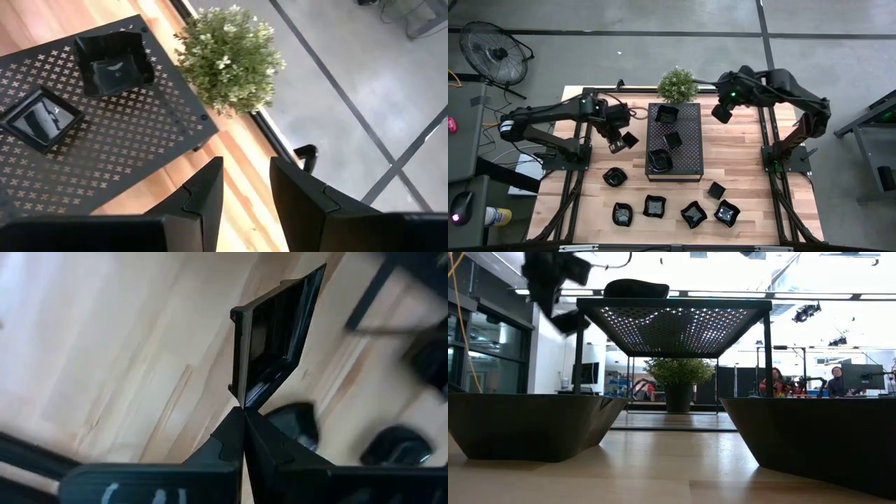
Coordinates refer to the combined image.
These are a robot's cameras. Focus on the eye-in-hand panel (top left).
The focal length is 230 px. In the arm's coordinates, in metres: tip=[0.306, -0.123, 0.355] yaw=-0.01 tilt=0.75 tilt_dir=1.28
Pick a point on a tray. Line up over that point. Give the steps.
Tray: at (126, 151)
Spot straight below the gripper: (195, 193)
Offset right in the picture ≈ -0.095 m
Offset up in the picture ≈ 0.050 m
Picture right, in the arm's axes = (cos(yaw), sin(yaw)) = (cos(-0.01), sin(-0.01)) = (1.000, -0.010)
Picture up, in the arm's axes = (-sin(yaw), cos(yaw)) = (0.010, 1.000)
Move = offset right × picture right + offset up × picture up = -0.095 × (1.000, -0.010) + 0.050 × (0.010, 1.000) = (-0.095, 0.051) m
Goal = tip + move = (0.306, -0.123) + (-0.095, 0.051) = (0.211, -0.072) m
Length of the move = √((-0.095)² + 0.051²) = 0.108 m
Lined up to begin with (within 0.02 m)? 0.108 ≥ 0.02, so no
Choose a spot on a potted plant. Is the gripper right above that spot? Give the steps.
Potted plant: at (231, 57)
Spot straight below the gripper: (195, 193)
Offset right in the picture ≈ 0.039 m
Offset up in the picture ≈ 0.198 m
Picture right, in the arm's axes = (cos(yaw), sin(yaw)) = (cos(-0.01), sin(-0.01)) = (1.000, -0.010)
Picture up, in the arm's axes = (-sin(yaw), cos(yaw)) = (0.010, 1.000)
Move = offset right × picture right + offset up × picture up = 0.039 × (1.000, -0.010) + 0.198 × (0.010, 1.000) = (0.041, 0.198) m
Goal = tip + move = (0.306, -0.123) + (0.041, 0.198) = (0.347, 0.075) m
Length of the move = √(0.041² + 0.198²) = 0.202 m
Lined up (within 0.02 m)? 0.202 ≥ 0.02, so no
